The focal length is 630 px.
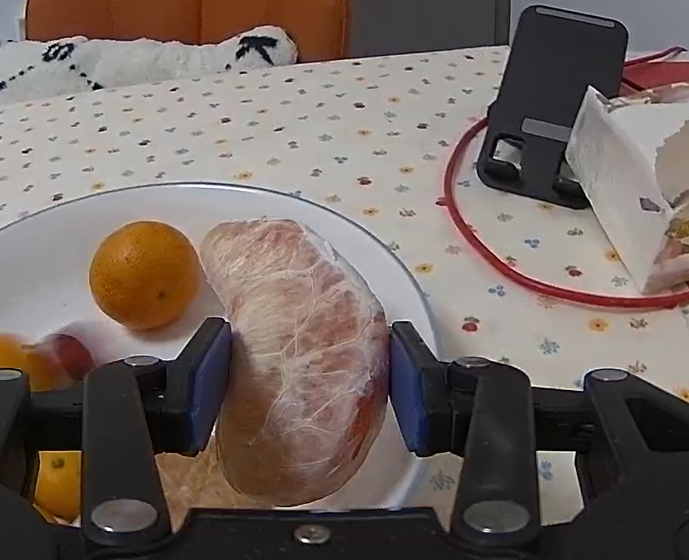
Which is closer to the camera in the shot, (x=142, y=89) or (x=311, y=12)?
(x=142, y=89)

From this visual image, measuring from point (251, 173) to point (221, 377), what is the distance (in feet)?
0.776

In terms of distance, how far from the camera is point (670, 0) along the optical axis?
91.3 centimetres

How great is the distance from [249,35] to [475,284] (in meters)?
0.485

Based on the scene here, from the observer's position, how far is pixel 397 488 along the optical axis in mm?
146

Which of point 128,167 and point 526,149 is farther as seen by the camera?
point 128,167

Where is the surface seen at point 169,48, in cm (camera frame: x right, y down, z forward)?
(-20.3, -26.6, 68.3)

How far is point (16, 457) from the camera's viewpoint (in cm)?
7.5

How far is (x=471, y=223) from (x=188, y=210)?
0.133 m

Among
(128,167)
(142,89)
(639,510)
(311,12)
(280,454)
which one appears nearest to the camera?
(639,510)

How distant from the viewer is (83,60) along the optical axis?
68.4 cm

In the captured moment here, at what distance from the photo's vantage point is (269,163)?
0.354 m

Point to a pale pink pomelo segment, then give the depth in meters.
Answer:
(303, 369), 0.132 meters

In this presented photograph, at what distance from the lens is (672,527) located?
56 mm

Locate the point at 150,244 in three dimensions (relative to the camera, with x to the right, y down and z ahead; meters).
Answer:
(-0.072, -0.012, 0.229)

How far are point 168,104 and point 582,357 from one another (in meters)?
0.338

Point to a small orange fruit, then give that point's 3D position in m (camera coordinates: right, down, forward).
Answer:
(60, 481), at (-0.080, 0.061, 0.165)

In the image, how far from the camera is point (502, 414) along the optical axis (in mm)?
84

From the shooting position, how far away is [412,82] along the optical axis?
0.431 metres
